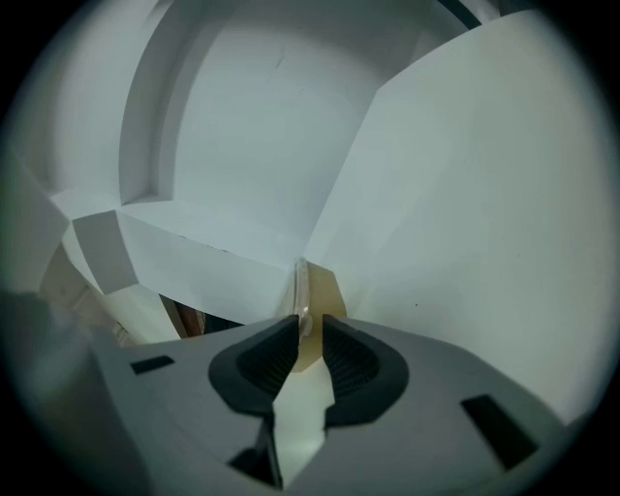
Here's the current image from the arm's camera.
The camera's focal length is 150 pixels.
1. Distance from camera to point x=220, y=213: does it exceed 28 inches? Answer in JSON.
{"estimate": false}
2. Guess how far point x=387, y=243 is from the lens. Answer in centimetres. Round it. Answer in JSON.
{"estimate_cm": 11}
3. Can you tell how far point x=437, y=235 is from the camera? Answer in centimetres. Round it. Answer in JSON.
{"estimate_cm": 7}
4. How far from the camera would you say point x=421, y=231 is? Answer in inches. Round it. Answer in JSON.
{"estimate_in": 3}
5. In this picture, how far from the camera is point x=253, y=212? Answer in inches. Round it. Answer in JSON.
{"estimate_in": 18}
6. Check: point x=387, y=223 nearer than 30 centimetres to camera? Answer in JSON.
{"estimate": true}
